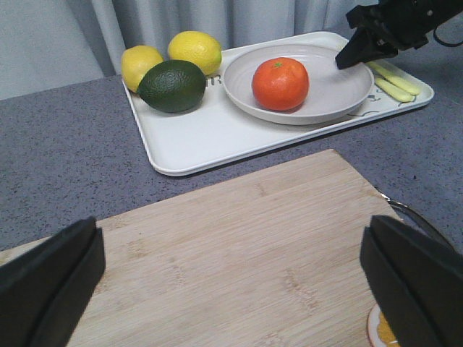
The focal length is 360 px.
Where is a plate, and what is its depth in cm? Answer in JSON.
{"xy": [338, 90], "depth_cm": 49.5}
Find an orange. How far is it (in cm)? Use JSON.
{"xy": [280, 79], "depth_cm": 44.0}
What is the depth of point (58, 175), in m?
0.385
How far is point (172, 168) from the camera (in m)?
0.383
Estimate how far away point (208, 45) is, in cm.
50.5
